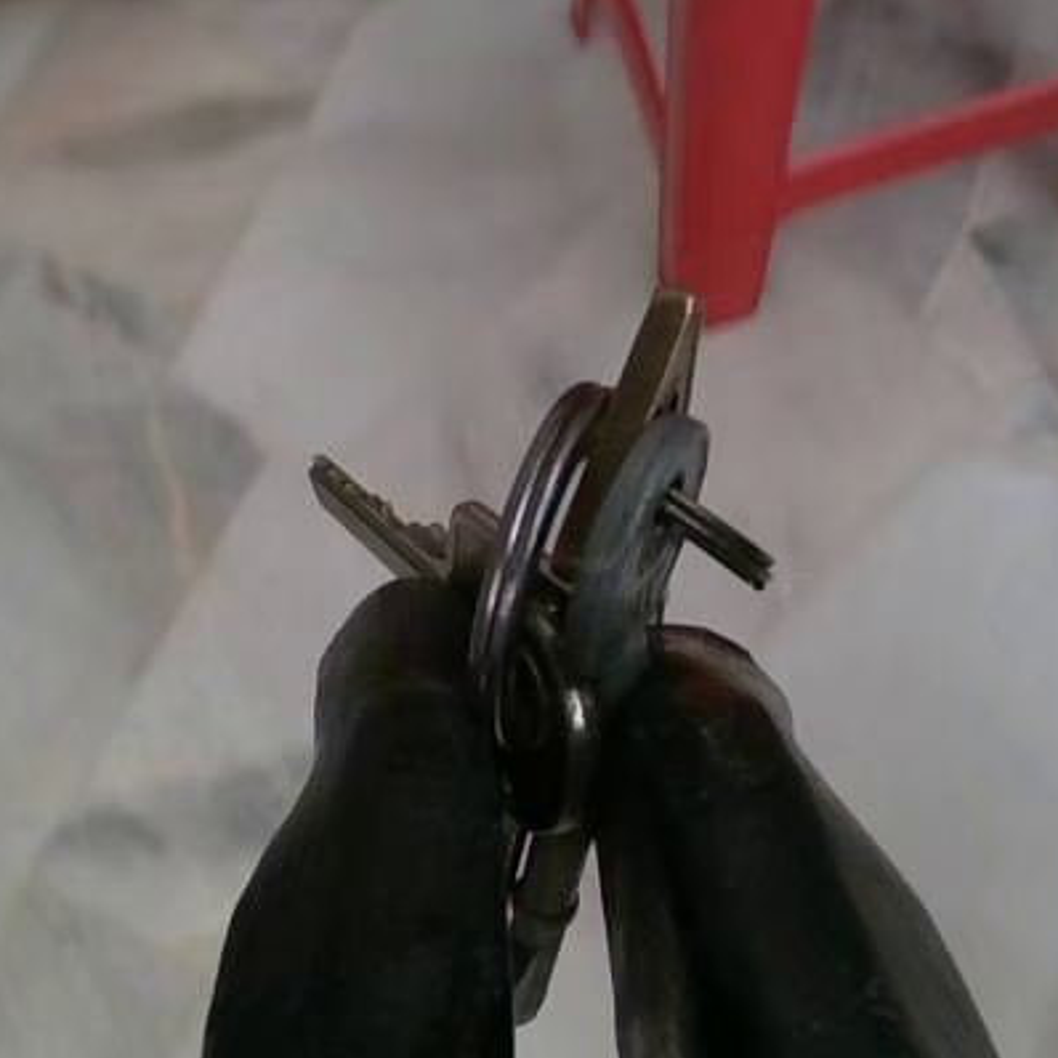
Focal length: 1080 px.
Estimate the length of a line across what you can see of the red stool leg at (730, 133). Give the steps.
Real span ≈ 7.1 cm
Endpoints: (668, 127), (789, 139)
Apparent span = √((789 - 668)² + (139 - 127)²) = 122 px
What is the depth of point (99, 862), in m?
0.780
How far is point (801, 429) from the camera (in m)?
0.755
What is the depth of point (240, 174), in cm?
92.1
